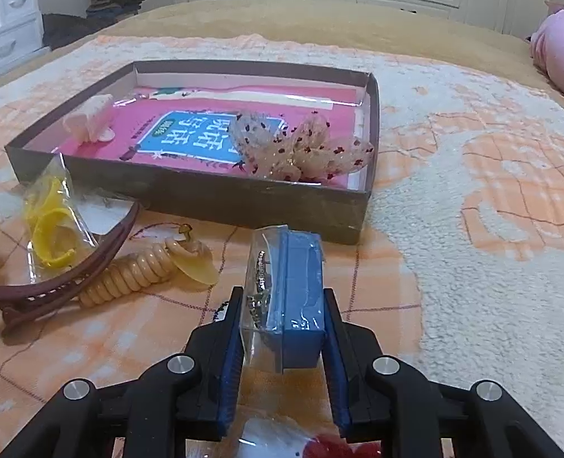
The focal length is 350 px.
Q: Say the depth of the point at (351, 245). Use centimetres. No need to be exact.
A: About 20 cm.
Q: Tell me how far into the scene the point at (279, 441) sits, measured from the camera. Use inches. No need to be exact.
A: About 4 in.
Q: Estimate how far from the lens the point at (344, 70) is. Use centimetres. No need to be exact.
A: About 34 cm.
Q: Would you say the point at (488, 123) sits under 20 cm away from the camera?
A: No.
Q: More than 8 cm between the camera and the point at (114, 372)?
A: Yes.
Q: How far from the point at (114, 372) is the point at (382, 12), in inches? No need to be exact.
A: About 57 in.
